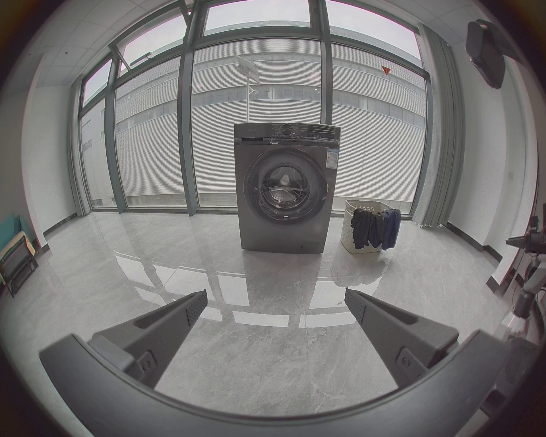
Which horizontal direction in the frame leads the blue garment at (391, 216) to the grey washing machine at (285, 163)?
=> Left
To end up at the grey washing machine at (285, 163), should the basket at (374, 207) be nudged left or right?
=> Left
Would the grey washing machine at (285, 163) be too wide to fit between fingers spread 130cm apart? Write 1 for yes and 0 for no.
=> 0
